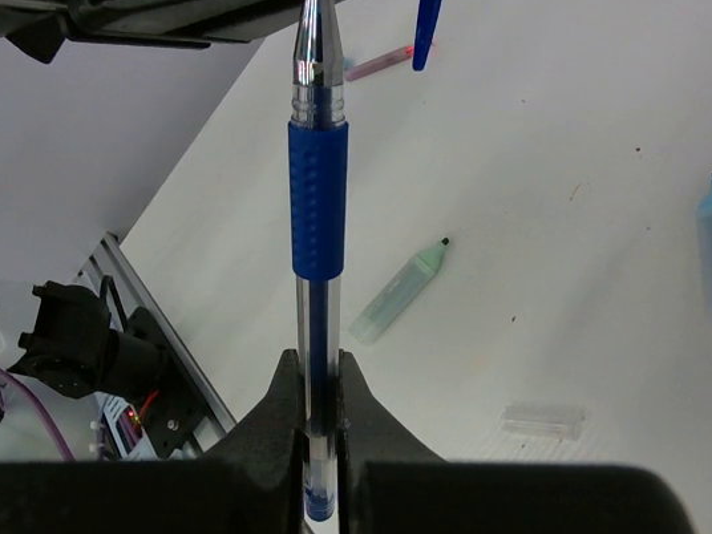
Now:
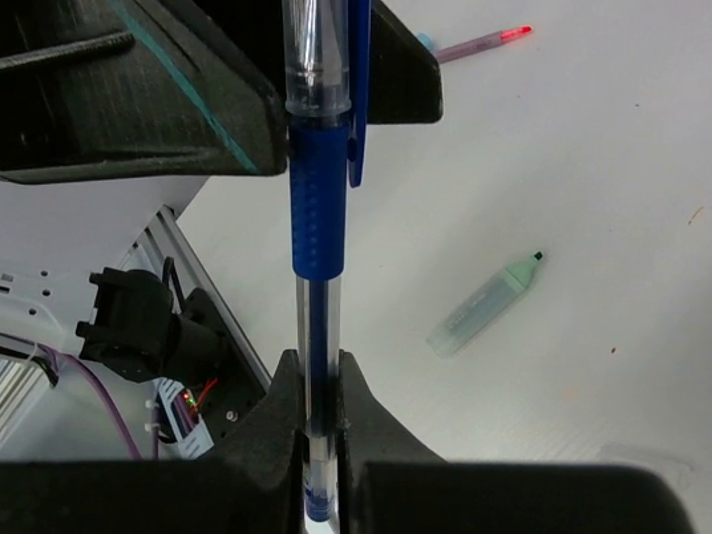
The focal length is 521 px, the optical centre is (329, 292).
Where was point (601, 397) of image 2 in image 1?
[504, 364]
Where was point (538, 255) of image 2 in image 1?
[445, 241]
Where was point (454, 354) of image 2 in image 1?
[376, 340]
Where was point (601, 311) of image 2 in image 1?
[501, 285]
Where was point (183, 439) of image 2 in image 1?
[128, 454]
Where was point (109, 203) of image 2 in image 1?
[51, 233]
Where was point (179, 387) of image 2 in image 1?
[124, 404]
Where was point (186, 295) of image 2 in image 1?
[129, 314]
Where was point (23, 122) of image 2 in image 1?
moved
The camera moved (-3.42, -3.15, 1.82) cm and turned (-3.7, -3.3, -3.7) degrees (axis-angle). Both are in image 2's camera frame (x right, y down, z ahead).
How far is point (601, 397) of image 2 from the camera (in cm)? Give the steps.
Same point in image 1: (504, 364)
Lens distortion: small
Corrected for the turn = (504, 364) rotated by (3.7, 3.3, 3.7) degrees = (533, 343)
Disparity in x = 533 - 601 = -68 px
Pixels from centre = 533 - 329 = 204 px
Depth = (focal length * move right - pixels from centre * move ahead) / disparity = (521 * (-3.42) - 204 * 1.82) / (-68) = (-1781.82 - 371.28) / (-68) = -2153.1 / (-68) = 31.7 cm
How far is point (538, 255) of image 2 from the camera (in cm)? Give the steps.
Same point in image 1: (445, 241)
Lens distortion: small
Corrected for the turn = (445, 241) rotated by (3.7, 3.3, 3.7) degrees = (482, 215)
Disparity in x = 482 - 538 = -56 px
Pixels from centre = 482 - 329 = 153 px
Depth = (focal length * move right - pixels from centre * move ahead) / disparity = (521 * (-3.42) - 153 * 1.82) / (-56) = (-1781.82 - 278.46) / (-56) = -2060.28 / (-56) = 36.8 cm
